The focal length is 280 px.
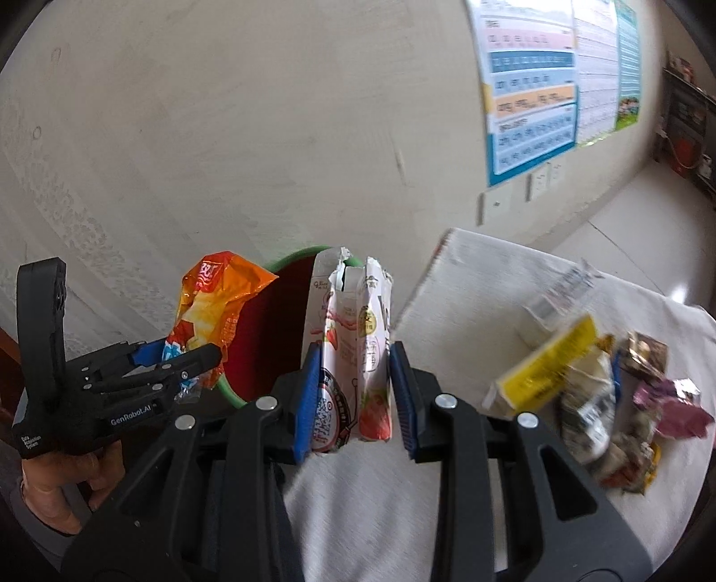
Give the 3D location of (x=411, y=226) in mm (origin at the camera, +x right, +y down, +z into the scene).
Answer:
(101, -120, 501)

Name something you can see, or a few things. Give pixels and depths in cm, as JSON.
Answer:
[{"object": "torn pink strawberry carton", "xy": [353, 353], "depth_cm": 11.4}, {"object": "bucket", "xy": [278, 323], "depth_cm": 46.9}]

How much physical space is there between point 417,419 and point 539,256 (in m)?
0.348

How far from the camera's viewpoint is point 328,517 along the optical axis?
209mm

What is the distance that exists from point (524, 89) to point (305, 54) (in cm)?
42.8

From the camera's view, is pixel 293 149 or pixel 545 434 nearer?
pixel 545 434

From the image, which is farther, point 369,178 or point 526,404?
point 369,178

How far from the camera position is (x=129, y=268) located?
320 millimetres

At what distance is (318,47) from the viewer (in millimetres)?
233

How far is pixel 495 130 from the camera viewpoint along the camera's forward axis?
411mm

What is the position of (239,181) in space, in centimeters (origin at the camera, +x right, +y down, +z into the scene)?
(-15.8, -14.4, 32.2)

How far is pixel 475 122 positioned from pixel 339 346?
18.48 inches

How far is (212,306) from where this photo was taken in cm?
19.3

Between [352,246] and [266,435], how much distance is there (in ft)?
1.410

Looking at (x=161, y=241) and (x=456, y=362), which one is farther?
(x=161, y=241)

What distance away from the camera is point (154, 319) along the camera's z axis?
1.317ft

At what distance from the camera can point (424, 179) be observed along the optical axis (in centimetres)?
43.8

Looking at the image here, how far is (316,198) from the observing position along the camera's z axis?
389mm
